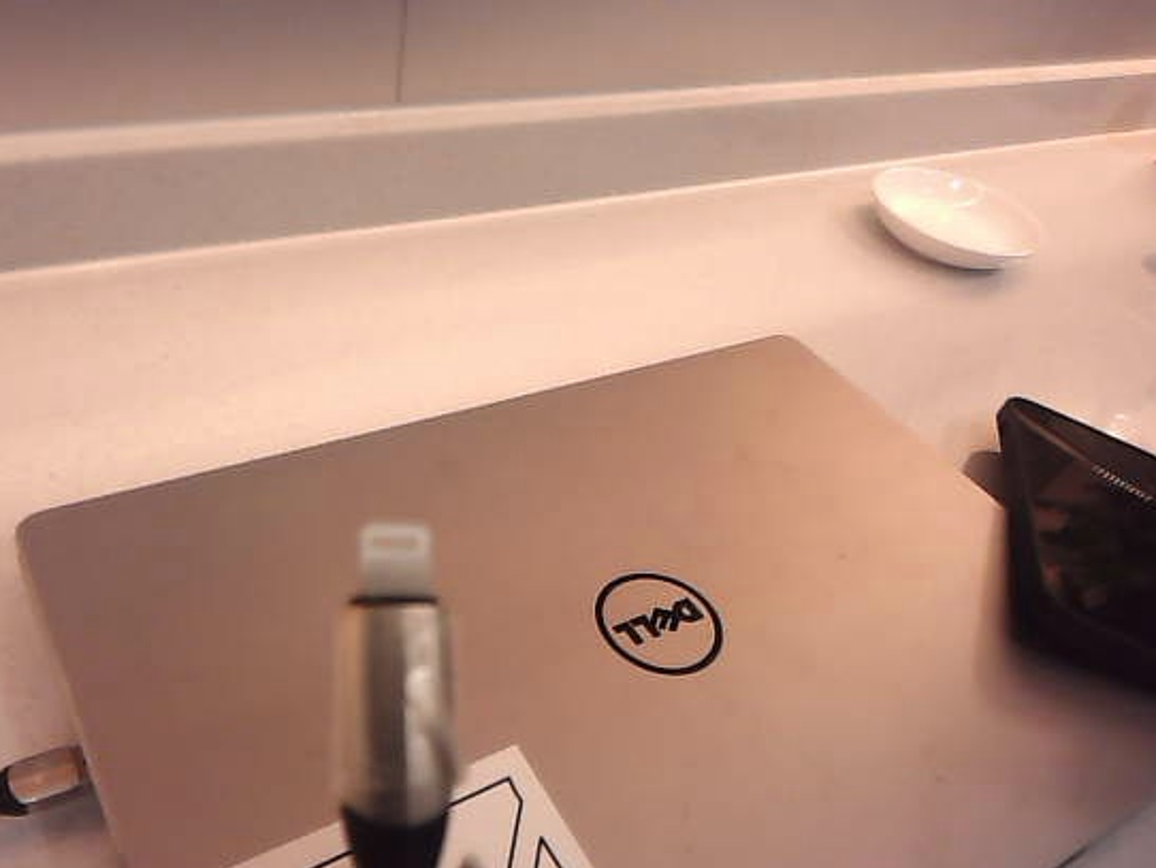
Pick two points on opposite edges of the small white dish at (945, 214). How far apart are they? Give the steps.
Actual size ≈ 9.6 cm
Edges: (876, 197), (1038, 243)
Apparent size = sqrt((1038 - 876)^2 + (243 - 197)^2) = 168 px
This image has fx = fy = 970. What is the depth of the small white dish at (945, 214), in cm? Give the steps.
Distance from the camera = focal length * actual size / apparent size = 970 * 9.6 / 168 = 55.4 cm
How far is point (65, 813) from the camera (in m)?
0.250
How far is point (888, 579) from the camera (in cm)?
33.0
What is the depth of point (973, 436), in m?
0.439
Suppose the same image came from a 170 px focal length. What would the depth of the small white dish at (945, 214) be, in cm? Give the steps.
Distance from the camera = focal length * actual size / apparent size = 170 * 9.6 / 168 = 9.7 cm
